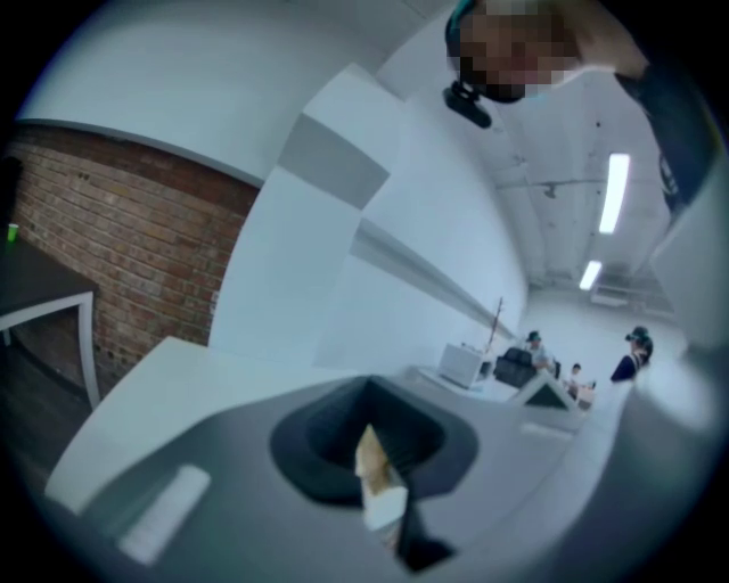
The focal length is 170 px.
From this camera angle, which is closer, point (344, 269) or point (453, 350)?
point (344, 269)

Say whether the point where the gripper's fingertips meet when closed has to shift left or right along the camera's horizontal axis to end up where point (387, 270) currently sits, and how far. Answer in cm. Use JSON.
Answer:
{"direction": "right", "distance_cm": 12.9}

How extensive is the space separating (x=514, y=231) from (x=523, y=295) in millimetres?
1800

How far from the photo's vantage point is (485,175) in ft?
5.18

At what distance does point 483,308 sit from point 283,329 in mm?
1982

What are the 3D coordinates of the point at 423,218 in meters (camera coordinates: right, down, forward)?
(0.354, -0.452, 0.983)

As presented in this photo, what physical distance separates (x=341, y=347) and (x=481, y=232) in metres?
1.69

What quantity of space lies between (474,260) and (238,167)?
5.793 feet

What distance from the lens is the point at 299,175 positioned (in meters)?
0.55

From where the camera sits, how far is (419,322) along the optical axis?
4.214 feet

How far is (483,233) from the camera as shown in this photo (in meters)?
1.53

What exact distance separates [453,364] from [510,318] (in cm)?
254.8

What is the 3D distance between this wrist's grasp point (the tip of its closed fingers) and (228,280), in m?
0.60

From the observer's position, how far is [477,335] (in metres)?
2.03

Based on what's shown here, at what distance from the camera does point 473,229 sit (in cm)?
138.5

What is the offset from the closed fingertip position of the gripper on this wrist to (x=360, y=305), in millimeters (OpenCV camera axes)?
(-37, 30, 861)

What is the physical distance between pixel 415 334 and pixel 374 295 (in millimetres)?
519

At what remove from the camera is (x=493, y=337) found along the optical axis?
2.45 metres

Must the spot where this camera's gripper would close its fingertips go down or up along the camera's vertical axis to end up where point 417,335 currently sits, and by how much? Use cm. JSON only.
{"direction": "down", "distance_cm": 29.3}

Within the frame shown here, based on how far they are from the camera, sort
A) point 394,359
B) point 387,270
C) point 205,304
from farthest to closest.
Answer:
point 394,359
point 387,270
point 205,304

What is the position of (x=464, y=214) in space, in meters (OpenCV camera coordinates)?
(0.838, -0.654, 1.276)

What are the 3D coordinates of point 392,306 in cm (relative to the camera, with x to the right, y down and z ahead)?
(17.4, 10.2, 110.4)

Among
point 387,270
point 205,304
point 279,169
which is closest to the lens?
point 279,169

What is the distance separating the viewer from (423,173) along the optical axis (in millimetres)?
964

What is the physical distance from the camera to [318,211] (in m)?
0.61

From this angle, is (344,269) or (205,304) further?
(344,269)

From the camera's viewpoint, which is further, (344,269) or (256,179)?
(344,269)
